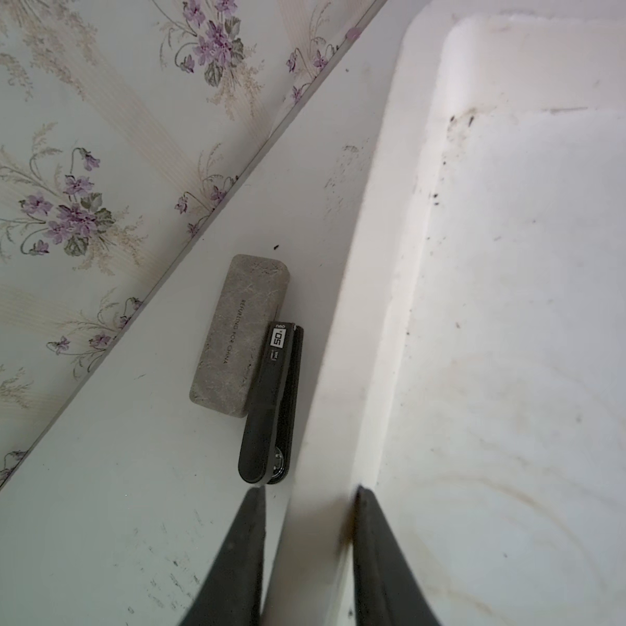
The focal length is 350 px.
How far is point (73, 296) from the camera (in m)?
0.405
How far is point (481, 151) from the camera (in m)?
0.132
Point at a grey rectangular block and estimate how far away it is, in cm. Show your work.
Pixel: (255, 285)
Edges: (214, 409), (264, 258)
Span in pixels = √((264 - 214)² + (409 - 258)²) = 159 px
Physical span ≈ 15.9 cm
Depth = focal length × physical span / span in pixels = 350 × 15.9 / 159 = 35.0 cm
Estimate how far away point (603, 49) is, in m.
0.114
